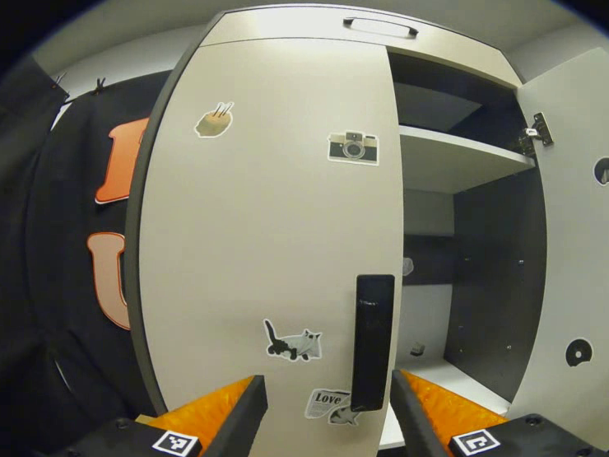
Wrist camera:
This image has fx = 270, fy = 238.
<question>Camera distance of the shelves seen at (x=458, y=159) in cm?</question>
<answer>32.2 cm.</answer>
<question>Camera distance of the spot at pixel (x=434, y=291) in cm?</question>
<answer>54.0 cm.</answer>
<question>Camera distance of the spot at pixel (x=411, y=230) in cm?</question>
<answer>55.4 cm.</answer>
<question>Camera distance of the spot at pixel (x=183, y=384) in cm?</question>
<answer>21.4 cm.</answer>
<question>Camera distance of the spot at pixel (x=518, y=112) in cm?</question>
<answer>28.1 cm.</answer>
